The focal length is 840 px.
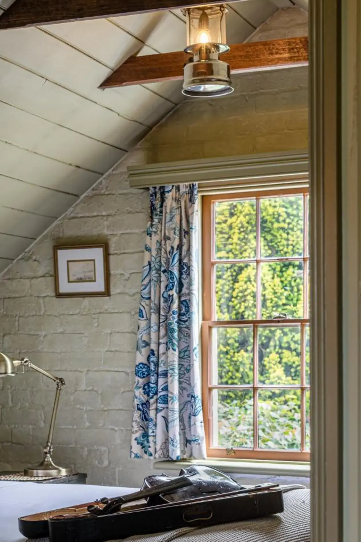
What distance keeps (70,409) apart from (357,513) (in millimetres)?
3964

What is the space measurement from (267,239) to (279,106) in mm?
732

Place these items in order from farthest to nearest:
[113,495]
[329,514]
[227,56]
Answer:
[227,56] > [113,495] > [329,514]

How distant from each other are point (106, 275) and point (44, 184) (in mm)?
643

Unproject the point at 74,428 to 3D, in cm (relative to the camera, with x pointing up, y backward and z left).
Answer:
(-94, -495, 63)

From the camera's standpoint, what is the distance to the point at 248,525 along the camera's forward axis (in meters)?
2.53

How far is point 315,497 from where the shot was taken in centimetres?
122

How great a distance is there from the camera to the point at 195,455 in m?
4.67

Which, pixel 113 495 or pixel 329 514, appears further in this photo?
pixel 113 495

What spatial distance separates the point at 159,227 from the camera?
479 centimetres

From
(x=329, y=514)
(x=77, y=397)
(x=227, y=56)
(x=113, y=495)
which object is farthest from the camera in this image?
(x=77, y=397)

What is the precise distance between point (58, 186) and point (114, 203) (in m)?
0.36

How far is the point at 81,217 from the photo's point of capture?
5.05 m

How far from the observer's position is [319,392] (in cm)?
123

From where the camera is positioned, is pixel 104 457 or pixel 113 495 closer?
pixel 113 495

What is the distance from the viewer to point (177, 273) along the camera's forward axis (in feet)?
15.5

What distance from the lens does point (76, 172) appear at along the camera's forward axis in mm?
4820

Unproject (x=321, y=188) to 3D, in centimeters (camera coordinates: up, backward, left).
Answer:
(12, -125, -21)

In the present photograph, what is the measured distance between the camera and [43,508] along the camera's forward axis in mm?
2788

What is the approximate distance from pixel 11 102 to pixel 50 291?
4.83ft

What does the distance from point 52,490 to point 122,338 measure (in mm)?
1799

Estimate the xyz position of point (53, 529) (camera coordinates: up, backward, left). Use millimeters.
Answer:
(-713, -2290, 352)

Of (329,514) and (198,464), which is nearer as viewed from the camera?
(329,514)
